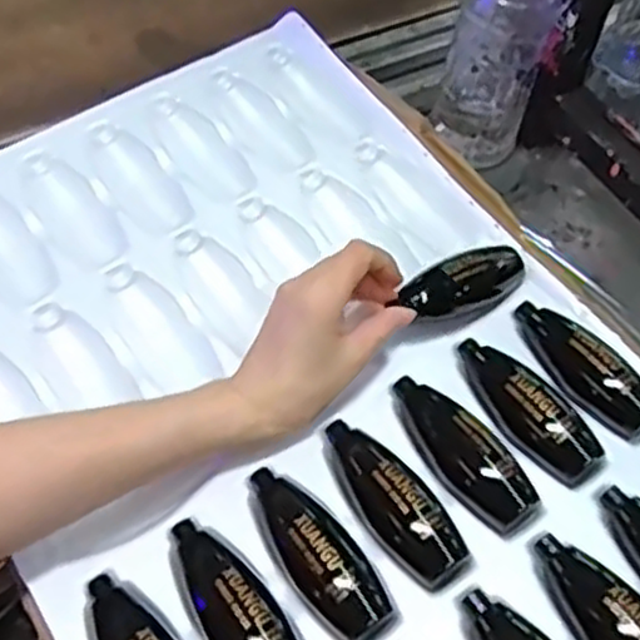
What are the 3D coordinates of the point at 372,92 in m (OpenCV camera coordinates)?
(0.040, -0.173, 0.650)

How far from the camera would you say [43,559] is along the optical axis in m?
0.461

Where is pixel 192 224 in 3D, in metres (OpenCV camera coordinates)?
(-0.086, -0.064, 0.579)

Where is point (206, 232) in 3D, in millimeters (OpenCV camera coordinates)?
(-77, -59, 579)

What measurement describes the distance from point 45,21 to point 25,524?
1.786ft

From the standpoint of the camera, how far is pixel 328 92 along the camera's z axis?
2.136ft

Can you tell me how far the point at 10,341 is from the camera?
0.531 metres

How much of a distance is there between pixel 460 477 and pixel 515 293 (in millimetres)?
125

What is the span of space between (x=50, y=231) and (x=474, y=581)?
0.346 meters

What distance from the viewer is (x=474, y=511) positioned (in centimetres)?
48.3

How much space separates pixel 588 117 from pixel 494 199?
0.088 m

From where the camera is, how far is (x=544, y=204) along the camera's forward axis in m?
0.652

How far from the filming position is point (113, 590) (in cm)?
45.0

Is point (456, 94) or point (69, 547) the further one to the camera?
point (456, 94)

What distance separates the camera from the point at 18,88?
74.9 centimetres

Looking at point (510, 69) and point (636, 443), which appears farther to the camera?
point (510, 69)

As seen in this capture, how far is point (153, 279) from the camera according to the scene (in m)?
0.560

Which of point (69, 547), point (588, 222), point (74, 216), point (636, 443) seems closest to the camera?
point (69, 547)

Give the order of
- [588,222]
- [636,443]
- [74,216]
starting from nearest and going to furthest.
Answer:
[636,443] → [74,216] → [588,222]

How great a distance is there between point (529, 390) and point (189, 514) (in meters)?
0.204

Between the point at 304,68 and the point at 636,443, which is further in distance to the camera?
the point at 304,68

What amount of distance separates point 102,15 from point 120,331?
1.306ft

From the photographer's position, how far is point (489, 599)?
454 millimetres
